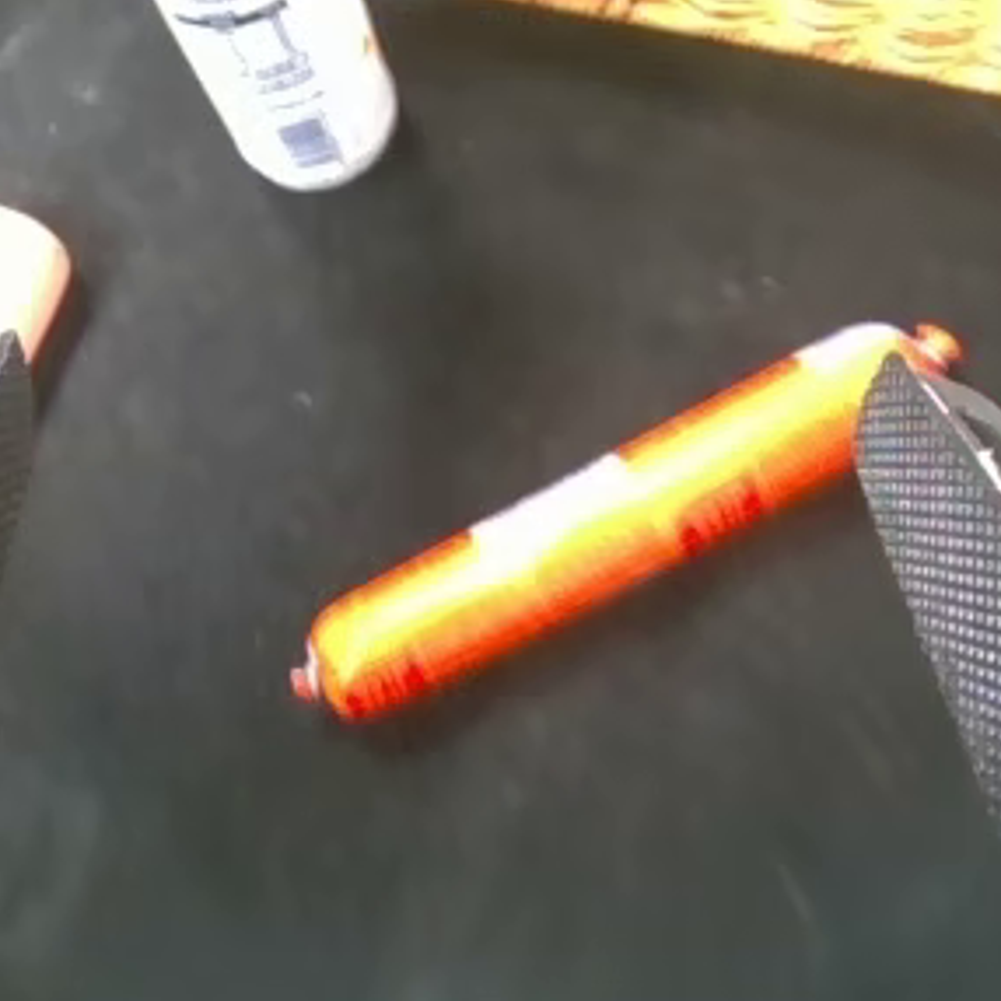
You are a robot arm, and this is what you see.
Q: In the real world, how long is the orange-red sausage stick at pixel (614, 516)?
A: Maybe 17.7cm.
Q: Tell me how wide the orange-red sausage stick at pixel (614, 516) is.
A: Roughly 3.0cm.
